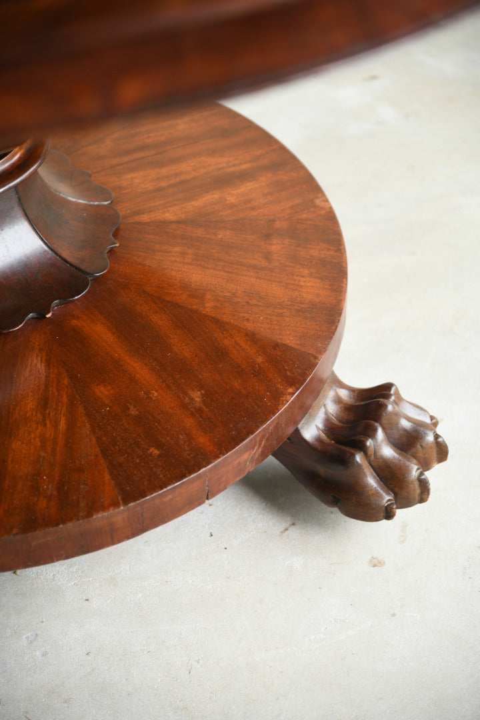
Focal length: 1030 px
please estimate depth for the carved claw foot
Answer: 95.5 centimeters.
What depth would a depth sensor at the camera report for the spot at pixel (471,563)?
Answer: 100.2 centimeters.
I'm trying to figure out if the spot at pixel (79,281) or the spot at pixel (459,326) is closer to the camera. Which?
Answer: The spot at pixel (79,281).
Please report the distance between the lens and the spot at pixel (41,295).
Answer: 89.2 centimeters.
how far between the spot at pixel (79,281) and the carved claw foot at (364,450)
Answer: 30.3 centimeters.
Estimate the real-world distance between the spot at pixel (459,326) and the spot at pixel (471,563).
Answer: 35.2 centimeters.
